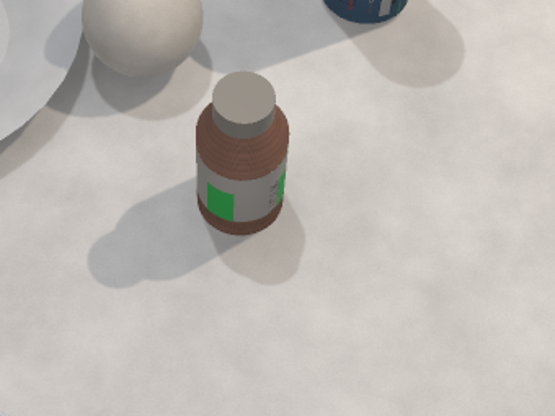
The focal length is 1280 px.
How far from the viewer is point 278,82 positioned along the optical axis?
2.372 ft

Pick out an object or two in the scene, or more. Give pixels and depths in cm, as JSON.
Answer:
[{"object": "bottle", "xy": [242, 155], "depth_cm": 61.2}]

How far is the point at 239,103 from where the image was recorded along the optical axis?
600 millimetres

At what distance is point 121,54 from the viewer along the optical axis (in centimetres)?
67.8

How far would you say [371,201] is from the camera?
68.7 cm
